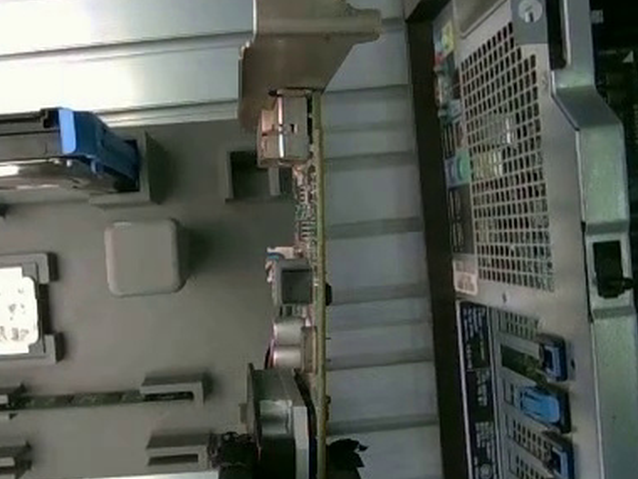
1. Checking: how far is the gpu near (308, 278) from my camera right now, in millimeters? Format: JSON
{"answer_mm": 162}
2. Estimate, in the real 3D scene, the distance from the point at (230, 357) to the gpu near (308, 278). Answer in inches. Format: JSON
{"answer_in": 9.5}
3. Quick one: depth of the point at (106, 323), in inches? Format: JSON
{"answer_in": 15.0}
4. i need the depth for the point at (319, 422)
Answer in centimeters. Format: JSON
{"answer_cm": 14.2}
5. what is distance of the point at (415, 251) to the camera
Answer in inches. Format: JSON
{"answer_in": 15.9}
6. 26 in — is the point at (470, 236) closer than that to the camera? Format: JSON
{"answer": true}
